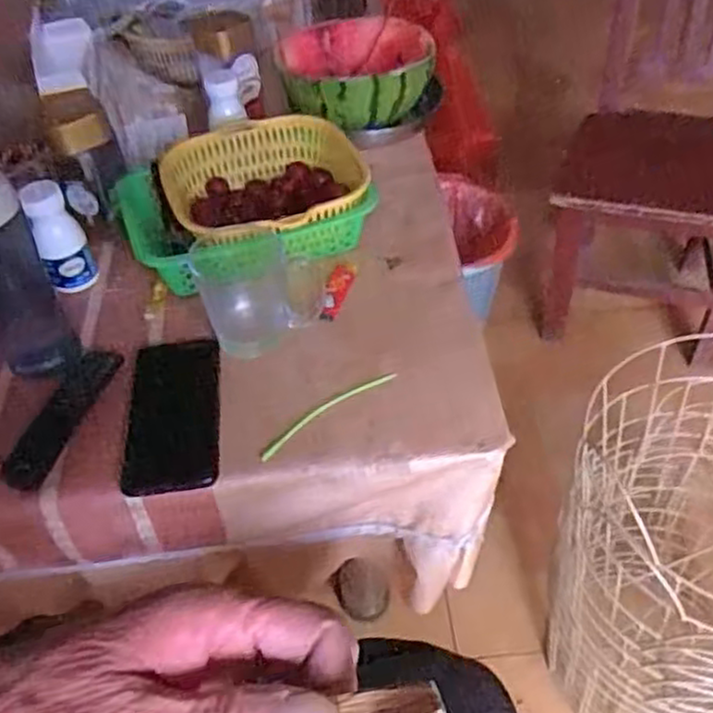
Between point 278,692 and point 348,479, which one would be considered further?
point 348,479

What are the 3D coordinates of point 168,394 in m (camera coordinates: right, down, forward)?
(-0.166, 0.034, 0.644)

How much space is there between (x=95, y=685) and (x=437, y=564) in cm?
46.3

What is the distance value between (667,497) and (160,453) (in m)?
0.57

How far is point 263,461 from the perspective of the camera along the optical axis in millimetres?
587

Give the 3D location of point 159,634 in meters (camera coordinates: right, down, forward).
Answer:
(-0.061, 0.086, 0.227)

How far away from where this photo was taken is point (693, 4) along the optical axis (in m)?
1.12

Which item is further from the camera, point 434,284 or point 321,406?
point 434,284

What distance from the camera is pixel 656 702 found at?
66.4 cm

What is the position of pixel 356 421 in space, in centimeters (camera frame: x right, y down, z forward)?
(0.0, 5.4, 61.0)

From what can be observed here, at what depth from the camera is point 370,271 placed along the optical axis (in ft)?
2.43

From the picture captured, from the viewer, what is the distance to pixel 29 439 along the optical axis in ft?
2.02

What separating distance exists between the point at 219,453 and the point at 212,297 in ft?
0.53

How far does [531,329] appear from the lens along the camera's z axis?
1.23 metres

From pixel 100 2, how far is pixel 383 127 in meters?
0.44

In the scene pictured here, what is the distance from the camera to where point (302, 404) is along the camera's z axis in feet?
2.06

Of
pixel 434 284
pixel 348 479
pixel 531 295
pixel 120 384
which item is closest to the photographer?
pixel 348 479

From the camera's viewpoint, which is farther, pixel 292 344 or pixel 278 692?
pixel 292 344

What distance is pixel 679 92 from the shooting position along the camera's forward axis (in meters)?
1.17

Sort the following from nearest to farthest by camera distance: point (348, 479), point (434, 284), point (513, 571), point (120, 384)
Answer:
point (348, 479) < point (120, 384) < point (434, 284) < point (513, 571)

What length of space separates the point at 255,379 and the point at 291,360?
3.7 cm

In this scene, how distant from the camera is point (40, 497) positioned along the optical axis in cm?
58.0

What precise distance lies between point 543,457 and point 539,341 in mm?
252
